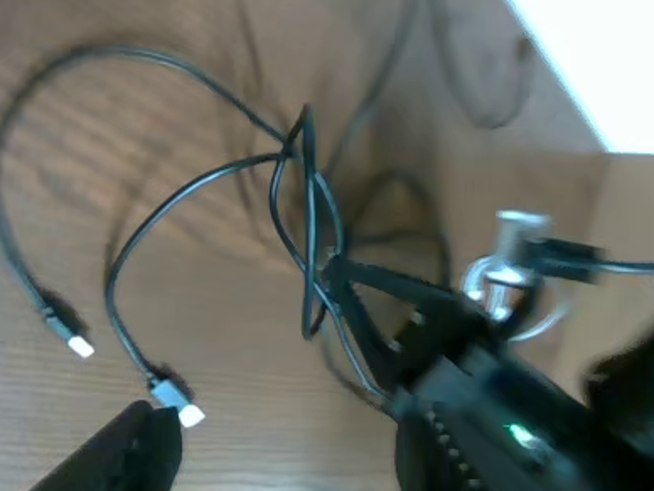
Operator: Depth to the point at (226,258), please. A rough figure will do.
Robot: 364 mm
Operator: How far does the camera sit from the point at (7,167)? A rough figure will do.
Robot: 252 mm
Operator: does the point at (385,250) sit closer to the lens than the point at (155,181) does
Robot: no
